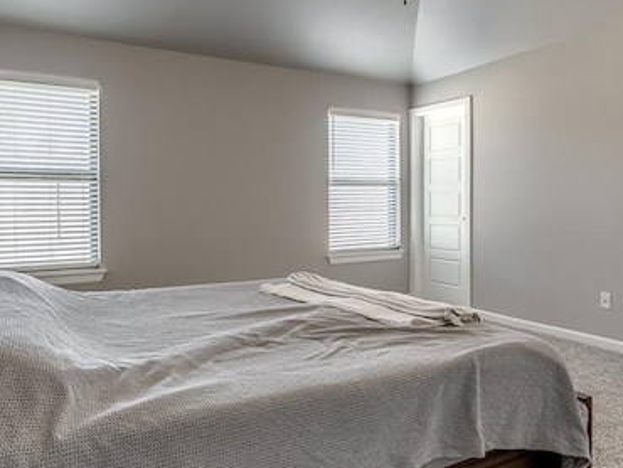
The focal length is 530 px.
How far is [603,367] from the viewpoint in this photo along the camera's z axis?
137 inches

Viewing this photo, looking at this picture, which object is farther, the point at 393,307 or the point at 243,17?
the point at 243,17

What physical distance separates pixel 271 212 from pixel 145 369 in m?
3.34

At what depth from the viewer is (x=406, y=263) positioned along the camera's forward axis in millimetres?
5754

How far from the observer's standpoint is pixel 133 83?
4.29 m

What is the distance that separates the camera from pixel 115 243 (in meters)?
4.25

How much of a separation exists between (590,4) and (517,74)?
2.98ft

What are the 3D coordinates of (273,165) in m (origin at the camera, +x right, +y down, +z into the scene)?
(-0.33, -0.63, 4.90)

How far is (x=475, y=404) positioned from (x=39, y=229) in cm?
352

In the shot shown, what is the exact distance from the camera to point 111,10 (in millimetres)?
3891

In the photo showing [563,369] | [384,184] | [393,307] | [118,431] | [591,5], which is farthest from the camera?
[384,184]

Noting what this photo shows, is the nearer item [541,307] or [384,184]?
[541,307]

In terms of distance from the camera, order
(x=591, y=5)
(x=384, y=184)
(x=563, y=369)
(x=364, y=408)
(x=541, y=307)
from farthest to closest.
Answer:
(x=384, y=184), (x=541, y=307), (x=591, y=5), (x=563, y=369), (x=364, y=408)

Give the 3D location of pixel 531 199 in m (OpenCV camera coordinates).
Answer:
(1.91, -0.30, 4.47)

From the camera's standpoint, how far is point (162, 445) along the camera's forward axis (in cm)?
127

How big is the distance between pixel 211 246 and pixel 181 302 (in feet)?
6.32

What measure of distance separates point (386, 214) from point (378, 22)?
198 cm

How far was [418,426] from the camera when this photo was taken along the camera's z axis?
62.9 inches

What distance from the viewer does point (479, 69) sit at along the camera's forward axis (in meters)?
4.86

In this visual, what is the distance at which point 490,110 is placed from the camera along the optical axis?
4785mm

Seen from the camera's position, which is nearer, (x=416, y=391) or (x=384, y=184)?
(x=416, y=391)

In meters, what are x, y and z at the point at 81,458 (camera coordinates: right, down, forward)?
(-0.48, 0.48, 1.20)

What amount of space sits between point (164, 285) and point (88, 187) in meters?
0.97
